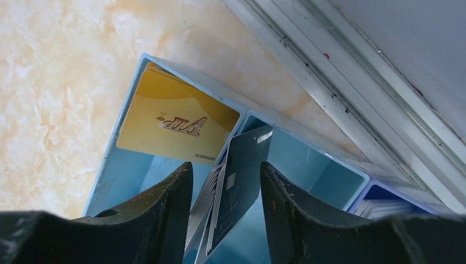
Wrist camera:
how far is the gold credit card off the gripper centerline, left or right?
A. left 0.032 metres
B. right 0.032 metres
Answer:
A.
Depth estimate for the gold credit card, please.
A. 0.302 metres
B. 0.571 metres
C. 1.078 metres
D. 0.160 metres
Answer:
D.
